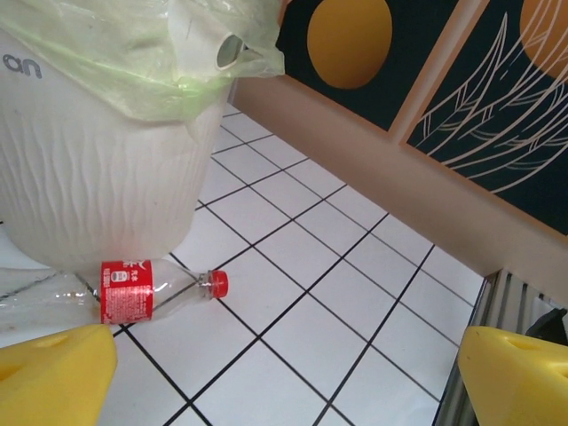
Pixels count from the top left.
**For alignment with the bottle at (125, 292), is a left correction of the hand required? Yes or no?**
yes

**Going 100 mm along the direction the fingers point: short of the bottle at (125, 292) still? Yes or no?**
yes

